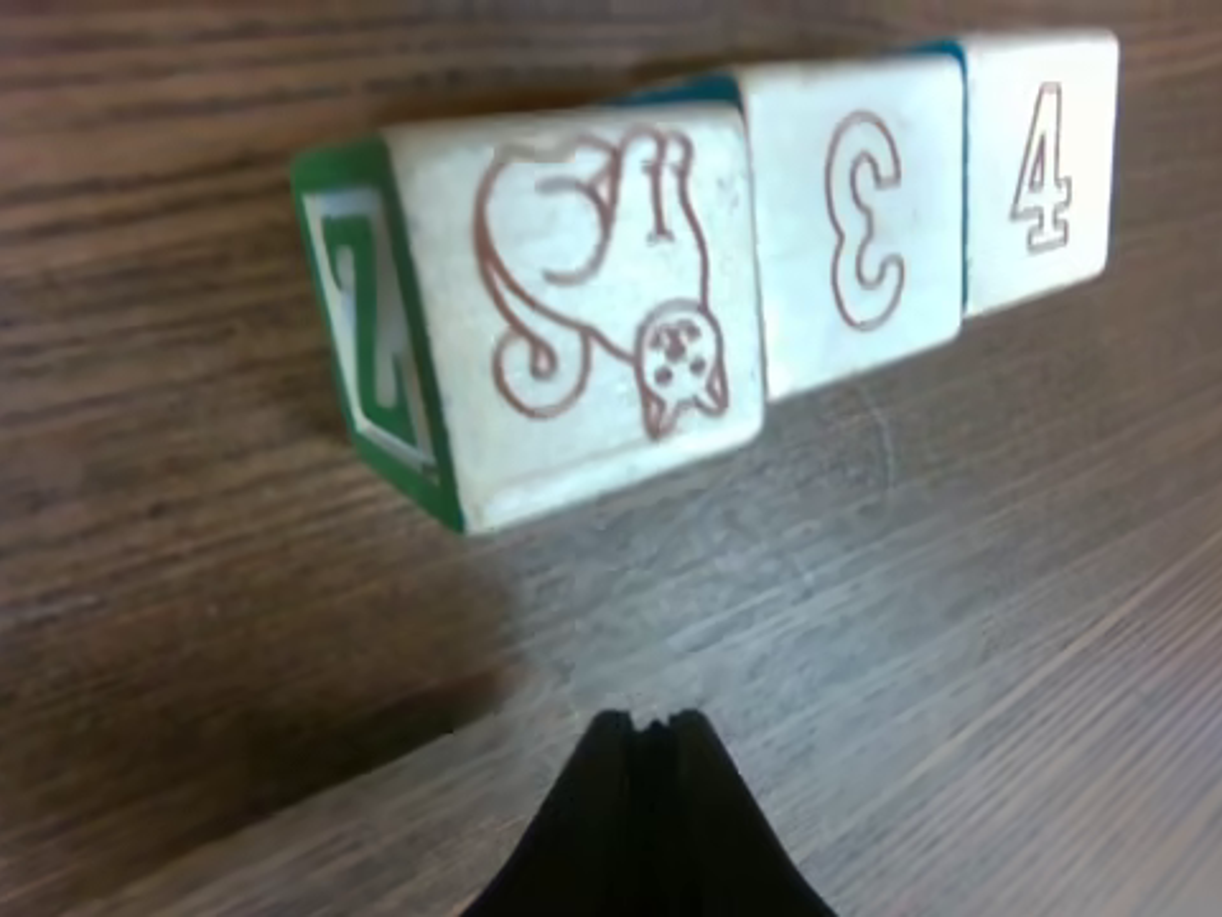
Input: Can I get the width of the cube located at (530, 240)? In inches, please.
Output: 1.5
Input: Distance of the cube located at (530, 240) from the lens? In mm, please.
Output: 59
